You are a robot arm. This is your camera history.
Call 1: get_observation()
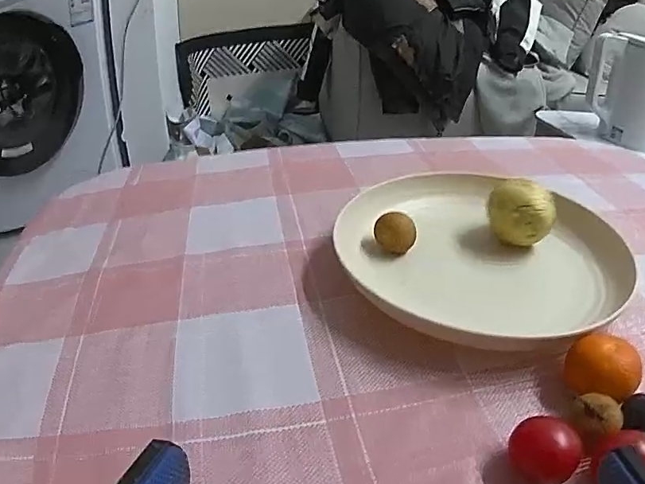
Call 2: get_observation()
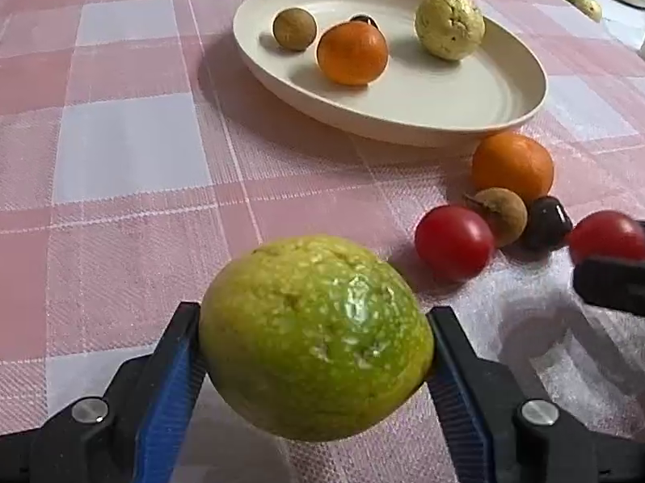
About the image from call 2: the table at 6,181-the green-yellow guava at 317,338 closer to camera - The green-yellow guava
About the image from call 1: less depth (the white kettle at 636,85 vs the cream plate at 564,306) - The cream plate
